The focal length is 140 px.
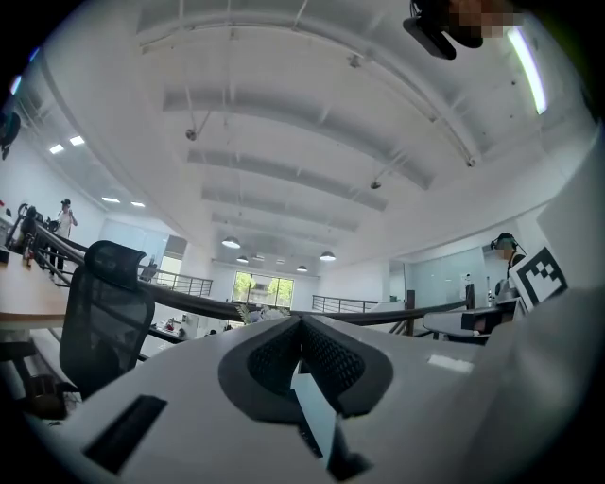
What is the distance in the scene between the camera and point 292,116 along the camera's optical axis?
1850 millimetres

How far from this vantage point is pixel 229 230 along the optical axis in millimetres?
5132

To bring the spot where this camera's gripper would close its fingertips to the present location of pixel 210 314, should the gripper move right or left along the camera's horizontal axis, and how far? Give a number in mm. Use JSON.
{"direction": "left", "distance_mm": 420}

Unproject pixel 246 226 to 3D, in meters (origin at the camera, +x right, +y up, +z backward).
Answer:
(-1.940, 0.583, -4.766)

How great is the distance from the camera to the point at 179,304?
1.626ft

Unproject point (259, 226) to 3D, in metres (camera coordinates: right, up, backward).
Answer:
(-1.480, 0.584, -4.841)

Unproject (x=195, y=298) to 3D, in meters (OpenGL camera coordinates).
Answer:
(-0.489, -0.254, -0.541)

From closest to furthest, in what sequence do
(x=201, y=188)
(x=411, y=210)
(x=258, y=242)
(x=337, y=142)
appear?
(x=337, y=142) → (x=411, y=210) → (x=201, y=188) → (x=258, y=242)

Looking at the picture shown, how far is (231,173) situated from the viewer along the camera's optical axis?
311.9 cm

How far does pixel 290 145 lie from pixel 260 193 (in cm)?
170.6

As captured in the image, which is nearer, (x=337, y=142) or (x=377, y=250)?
(x=337, y=142)

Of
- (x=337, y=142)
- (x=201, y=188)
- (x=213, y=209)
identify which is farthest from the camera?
(x=213, y=209)

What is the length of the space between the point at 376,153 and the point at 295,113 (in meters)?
1.570

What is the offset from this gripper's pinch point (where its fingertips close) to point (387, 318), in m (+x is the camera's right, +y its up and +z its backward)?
(0.549, -0.438, -0.679)

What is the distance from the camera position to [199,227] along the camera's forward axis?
4101 mm

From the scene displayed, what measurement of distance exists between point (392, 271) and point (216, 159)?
6.092 m

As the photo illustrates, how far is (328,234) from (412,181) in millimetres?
3235

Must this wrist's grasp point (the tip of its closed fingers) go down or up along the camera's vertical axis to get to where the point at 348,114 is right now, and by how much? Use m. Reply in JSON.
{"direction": "up", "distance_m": 2.069}

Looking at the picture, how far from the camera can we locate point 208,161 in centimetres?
272.1

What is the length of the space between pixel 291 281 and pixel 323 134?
574.8 centimetres

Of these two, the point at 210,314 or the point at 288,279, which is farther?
the point at 288,279

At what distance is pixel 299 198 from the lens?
12.549ft

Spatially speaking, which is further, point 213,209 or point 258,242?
point 258,242

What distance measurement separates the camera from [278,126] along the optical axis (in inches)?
75.09

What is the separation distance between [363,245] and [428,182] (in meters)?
2.566

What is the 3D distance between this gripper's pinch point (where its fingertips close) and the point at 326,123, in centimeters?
272.9

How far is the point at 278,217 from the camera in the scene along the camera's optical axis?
458.3 cm
